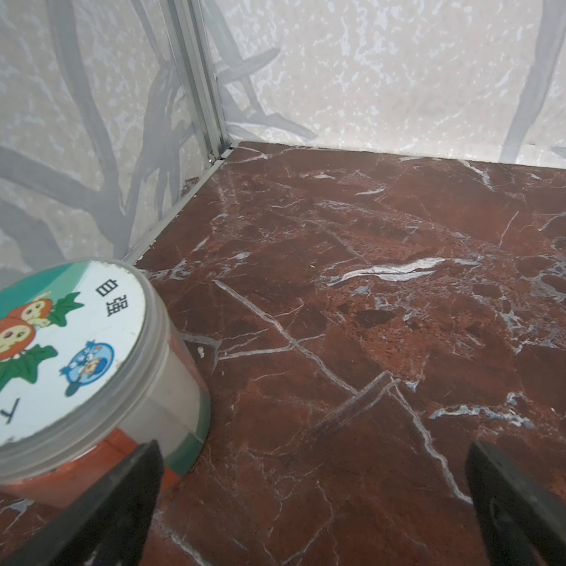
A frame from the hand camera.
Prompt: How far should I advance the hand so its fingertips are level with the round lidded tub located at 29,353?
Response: 0.029 metres

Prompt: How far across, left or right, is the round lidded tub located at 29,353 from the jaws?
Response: left by 0.103 metres

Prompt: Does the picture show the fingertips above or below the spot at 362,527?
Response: above

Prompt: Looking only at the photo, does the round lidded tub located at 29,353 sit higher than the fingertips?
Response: yes

